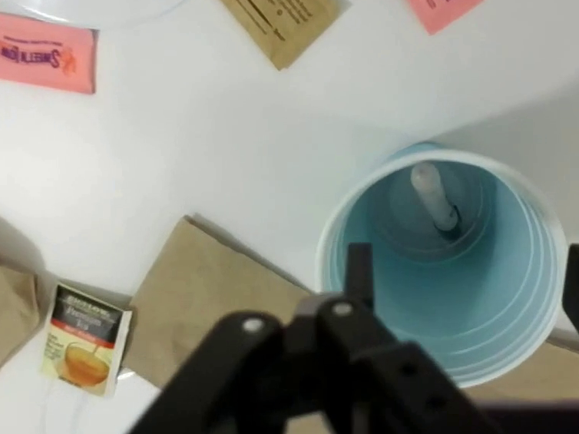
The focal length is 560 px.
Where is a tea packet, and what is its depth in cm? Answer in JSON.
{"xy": [89, 323], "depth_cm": 34.0}
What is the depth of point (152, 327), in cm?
34.5
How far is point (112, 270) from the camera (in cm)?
34.2
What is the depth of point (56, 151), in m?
0.322
